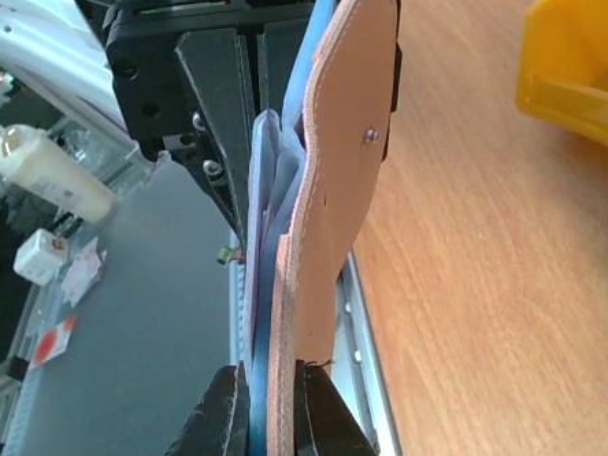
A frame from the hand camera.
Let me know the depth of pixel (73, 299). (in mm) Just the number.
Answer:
723
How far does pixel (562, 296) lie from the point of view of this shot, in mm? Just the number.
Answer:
318
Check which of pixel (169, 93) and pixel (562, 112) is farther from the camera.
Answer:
pixel (562, 112)
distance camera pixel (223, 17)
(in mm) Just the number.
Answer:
164
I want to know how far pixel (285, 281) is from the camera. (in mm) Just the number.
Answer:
79
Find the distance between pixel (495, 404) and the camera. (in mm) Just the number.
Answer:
311
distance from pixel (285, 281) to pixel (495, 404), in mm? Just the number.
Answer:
272
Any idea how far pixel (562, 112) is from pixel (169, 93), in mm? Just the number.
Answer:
267
